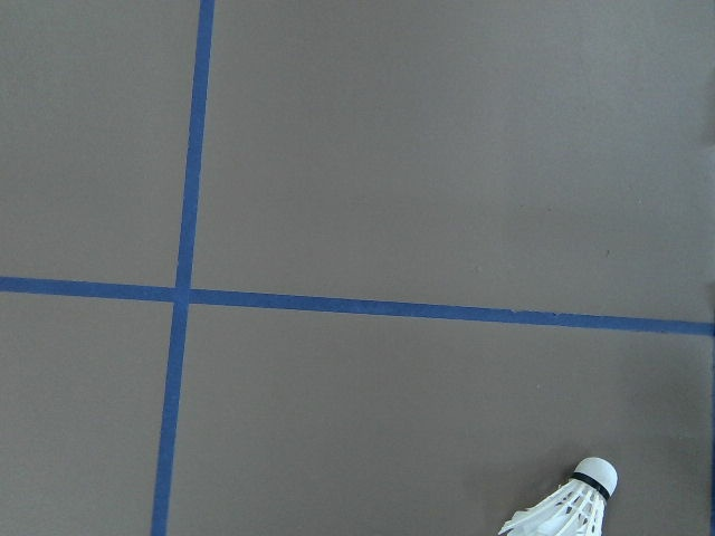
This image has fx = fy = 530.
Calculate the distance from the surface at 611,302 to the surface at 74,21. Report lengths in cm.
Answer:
approximately 44.0 cm
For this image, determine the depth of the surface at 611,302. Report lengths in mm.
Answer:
approximately 396 mm
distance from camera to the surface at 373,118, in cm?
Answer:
approximately 38.7 cm
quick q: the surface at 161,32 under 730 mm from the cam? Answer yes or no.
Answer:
yes
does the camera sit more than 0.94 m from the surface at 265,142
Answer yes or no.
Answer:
no
